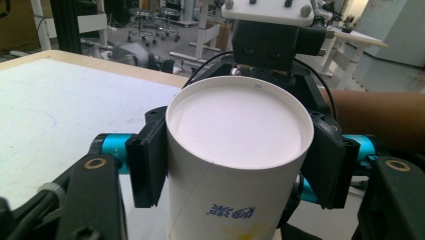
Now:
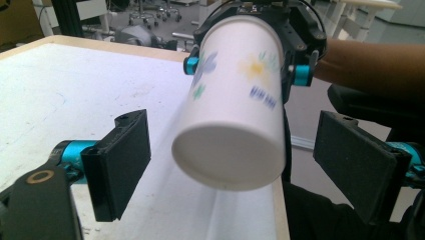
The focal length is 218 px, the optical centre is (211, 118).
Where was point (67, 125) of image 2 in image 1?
[55, 151]
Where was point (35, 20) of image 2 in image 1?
[33, 29]
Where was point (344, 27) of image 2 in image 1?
[334, 59]
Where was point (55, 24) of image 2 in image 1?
[53, 35]
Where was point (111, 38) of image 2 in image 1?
[109, 53]
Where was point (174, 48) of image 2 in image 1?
[171, 68]
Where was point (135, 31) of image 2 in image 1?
[133, 48]
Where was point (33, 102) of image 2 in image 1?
[21, 123]
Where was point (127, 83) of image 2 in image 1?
[123, 107]
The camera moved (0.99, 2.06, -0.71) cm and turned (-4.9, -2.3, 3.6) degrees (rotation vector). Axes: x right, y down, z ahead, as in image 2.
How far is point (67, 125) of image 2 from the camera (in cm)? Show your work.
Same point in image 1: (55, 151)
Lens distortion: small
Corrected for the turn = (55, 151) rotated by (4.9, 2.3, -3.6) degrees = (71, 141)
Shift in y = 141 − 125 = 16 px
Pixels from centre = 141 − 118 = 23 px
Depth = (focal length × move down − pixels from centre × move ahead) / shift = (218 × 2.06 − 23 × (-0.71)) / 16 = (449.08 − (-16.33)) / 16 = 465.41 / 16 = 29.1 cm
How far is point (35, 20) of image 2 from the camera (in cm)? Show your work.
Same point in image 1: (33, 29)
Lens distortion: small
Corrected for the turn = (33, 29) rotated by (4.9, 2.3, -3.6) degrees = (35, 21)
Shift in y = 21 − 20 = 1 px, too small to triangulate
Estimated depth ≈ 202.3 cm
